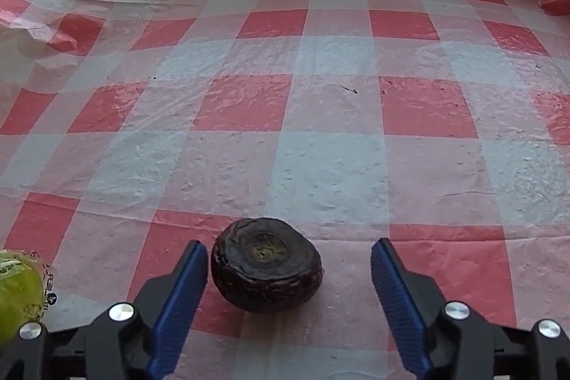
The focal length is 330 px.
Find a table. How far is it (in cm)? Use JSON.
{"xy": [401, 155], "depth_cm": 16.7}
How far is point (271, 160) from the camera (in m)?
0.174
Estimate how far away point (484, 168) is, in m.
0.155
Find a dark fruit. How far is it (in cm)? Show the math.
Location: (266, 264)
Edge pixels: (210, 265), (322, 265)
Span in pixels = 322 - 210 = 112 px
Actual span: about 4.0 cm
Distance = focal length * actual span / span in pixels = 330 * 4.0 / 112 = 11.8 cm
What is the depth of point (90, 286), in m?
0.135
